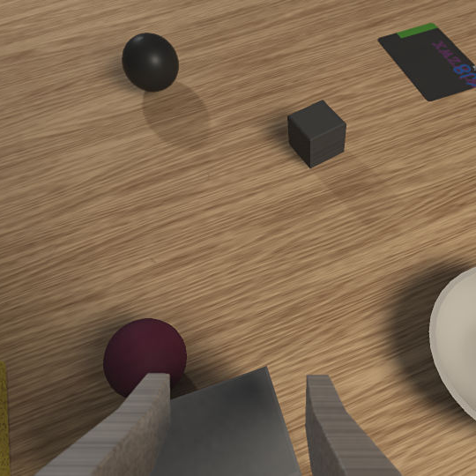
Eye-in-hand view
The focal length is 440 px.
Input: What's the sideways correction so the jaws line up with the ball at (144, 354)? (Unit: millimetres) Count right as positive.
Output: -48
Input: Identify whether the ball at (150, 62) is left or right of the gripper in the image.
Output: left
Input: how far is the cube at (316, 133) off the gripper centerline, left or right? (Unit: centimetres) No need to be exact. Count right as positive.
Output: 4
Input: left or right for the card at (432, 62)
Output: right
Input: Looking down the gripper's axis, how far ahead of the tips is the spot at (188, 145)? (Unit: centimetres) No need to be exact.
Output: 20
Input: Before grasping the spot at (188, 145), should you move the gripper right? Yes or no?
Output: no
